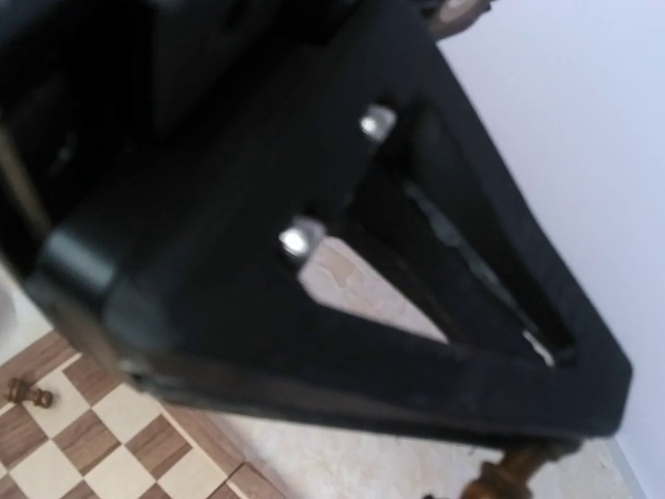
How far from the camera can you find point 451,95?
0.081 meters

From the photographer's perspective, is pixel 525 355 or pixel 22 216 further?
pixel 525 355

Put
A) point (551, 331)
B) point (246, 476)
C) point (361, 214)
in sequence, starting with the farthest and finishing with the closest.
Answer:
1. point (246, 476)
2. point (361, 214)
3. point (551, 331)

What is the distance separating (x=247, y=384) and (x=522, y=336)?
0.061m

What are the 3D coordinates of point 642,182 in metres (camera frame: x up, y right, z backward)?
(0.060, 0.283, -0.432)

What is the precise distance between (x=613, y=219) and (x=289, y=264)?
19.19 inches

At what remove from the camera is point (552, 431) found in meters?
0.077

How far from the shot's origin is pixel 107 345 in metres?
0.060

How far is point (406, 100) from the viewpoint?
76mm

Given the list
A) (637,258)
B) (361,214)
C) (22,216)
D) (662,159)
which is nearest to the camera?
(22,216)

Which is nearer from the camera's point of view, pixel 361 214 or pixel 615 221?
pixel 361 214

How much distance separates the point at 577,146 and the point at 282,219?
498 mm

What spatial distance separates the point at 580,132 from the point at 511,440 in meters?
0.465

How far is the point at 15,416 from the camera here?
27.8 centimetres

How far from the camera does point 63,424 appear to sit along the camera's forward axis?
287 mm

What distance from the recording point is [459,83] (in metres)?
0.083

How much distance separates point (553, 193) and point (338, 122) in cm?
50.4

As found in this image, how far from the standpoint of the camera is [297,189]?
0.062 metres

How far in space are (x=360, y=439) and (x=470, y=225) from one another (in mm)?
326

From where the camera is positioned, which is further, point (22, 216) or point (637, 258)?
point (637, 258)

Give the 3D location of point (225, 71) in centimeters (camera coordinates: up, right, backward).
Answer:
(2.2, -1.2, -6.3)

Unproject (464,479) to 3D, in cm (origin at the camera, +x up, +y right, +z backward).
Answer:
(-18.2, 10.9, -39.2)

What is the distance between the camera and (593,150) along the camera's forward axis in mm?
467
